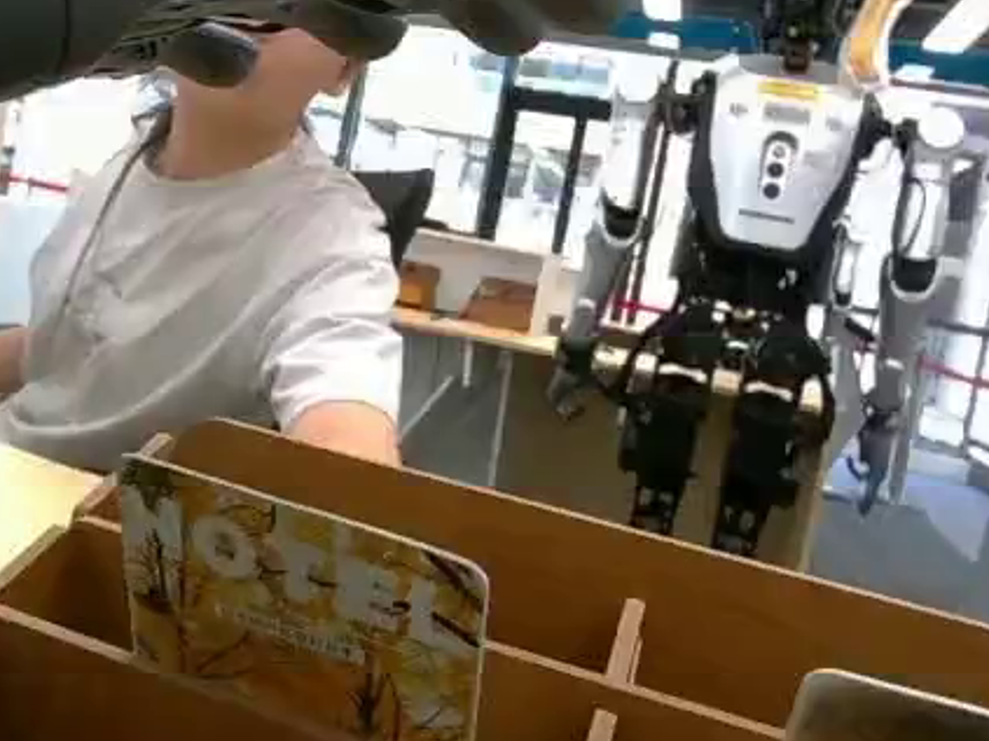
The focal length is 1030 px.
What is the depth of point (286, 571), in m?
0.122
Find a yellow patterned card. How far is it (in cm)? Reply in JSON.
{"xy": [300, 606], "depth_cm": 12.4}
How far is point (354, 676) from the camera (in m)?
0.126
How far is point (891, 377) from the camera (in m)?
1.859
